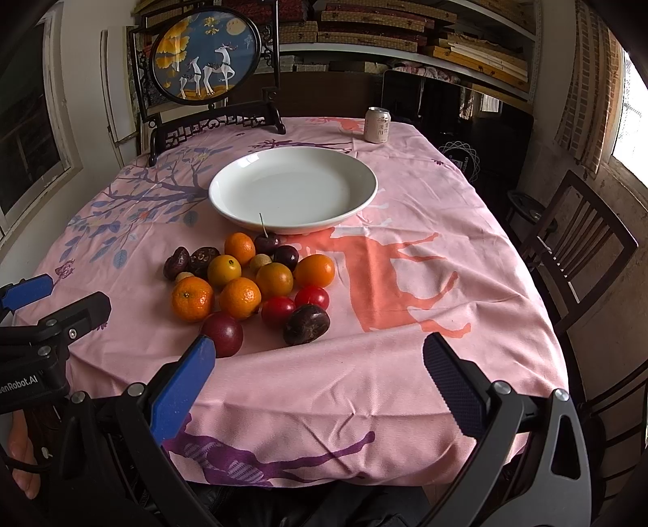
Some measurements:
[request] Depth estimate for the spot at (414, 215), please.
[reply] 346 mm
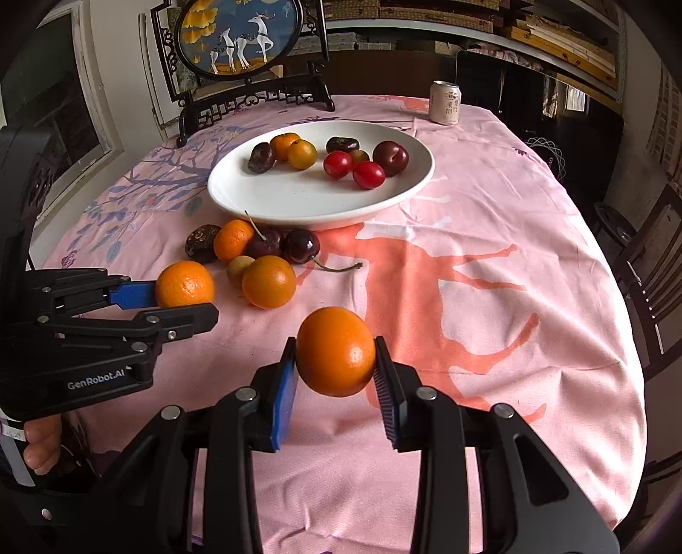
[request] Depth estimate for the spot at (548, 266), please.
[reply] 181 mm
